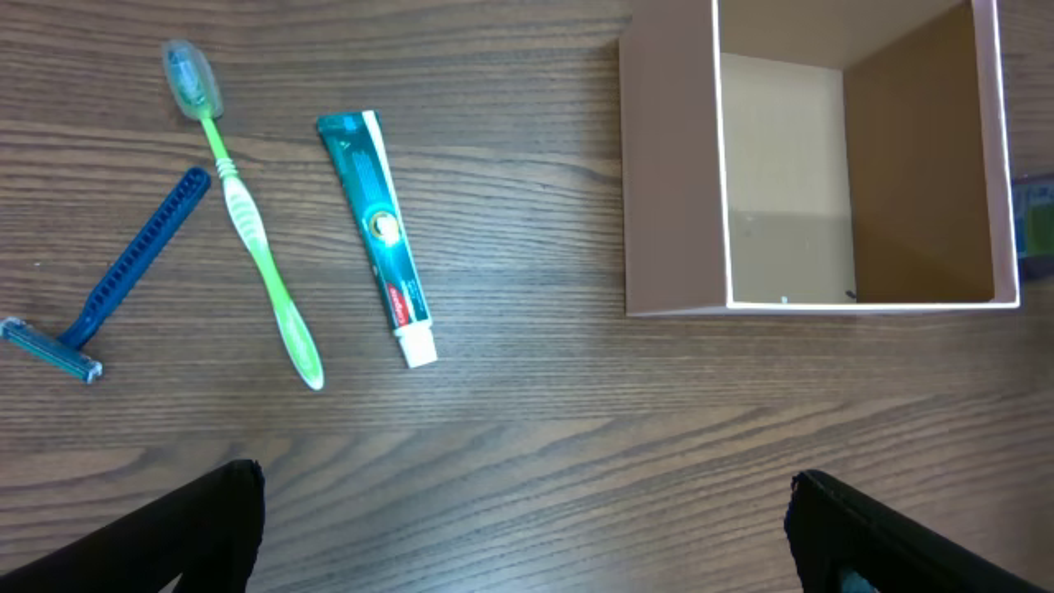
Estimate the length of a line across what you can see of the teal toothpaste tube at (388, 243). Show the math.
True span ≈ 14.4 cm
Opposite edges: (345, 114), (428, 362)
Apparent span = √((428 − 345)² + (362 − 114)²) = 262 px
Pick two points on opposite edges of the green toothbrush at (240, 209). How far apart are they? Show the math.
True span ≈ 18.2 cm
Opposite edges: (176, 40), (308, 385)
Apparent span = √((308 − 176)² + (385 − 40)²) = 369 px
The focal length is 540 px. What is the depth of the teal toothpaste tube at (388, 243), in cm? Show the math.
Distance = focal length × true span / apparent span = 540 × 14.4 / 262 = 29.7 cm
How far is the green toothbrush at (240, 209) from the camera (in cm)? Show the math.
Distance = focal length × true span / apparent span = 540 × 18.2 / 369 = 26.6 cm
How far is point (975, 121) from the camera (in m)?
0.304
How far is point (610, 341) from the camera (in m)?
0.333
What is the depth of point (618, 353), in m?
0.333
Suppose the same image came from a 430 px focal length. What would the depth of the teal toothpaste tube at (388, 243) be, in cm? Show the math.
Distance = focal length × true span / apparent span = 430 × 14.4 / 262 = 23.6 cm
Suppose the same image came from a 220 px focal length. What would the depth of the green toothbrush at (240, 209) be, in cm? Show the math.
Distance = focal length × true span / apparent span = 220 × 18.2 / 369 = 10.9 cm
